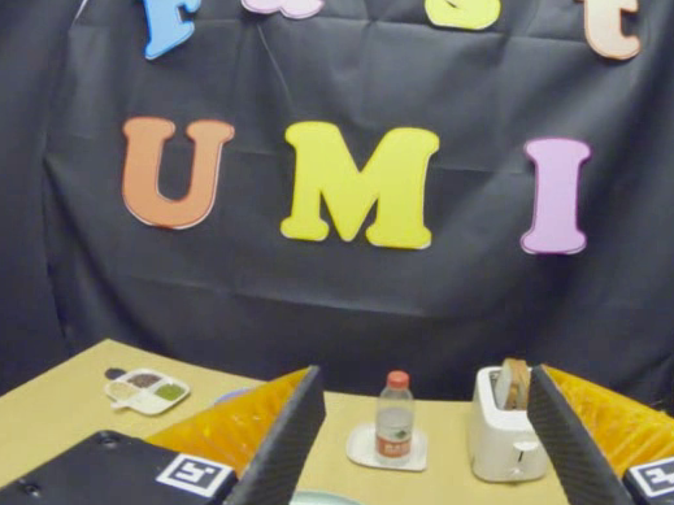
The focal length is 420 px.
Input: How far from the red cap located at (399, 379) is the white toaster located at (500, 430)? Use cm. Number only.
Output: 16.8
Input: How far from the point at (349, 477) is the point at (644, 66)? Use cm. Number only.
Output: 122.9
Input: How far from the point at (638, 47) is the point at (474, 257)? Use cm. Number only.
Output: 78.2
Input: How far from the point at (249, 257) is the point at (246, 183)? Use cm. Number only.
Output: 20.1
Input: Tell me the distance from the camera to the white toaster located at (500, 430). Use cm. Number only.
Output: 51.1
Input: Camera-wise, the red cap located at (399, 379) or the point at (595, 20), which is closer?
Output: red cap located at (399, 379)
Input: How far does the camera sit from the point at (638, 47)? Use cm. Number only.
Output: 74.4
Input: How far away does the point at (349, 477) sit from the point where this was shot? Use cm. Number only.
Output: 60.8
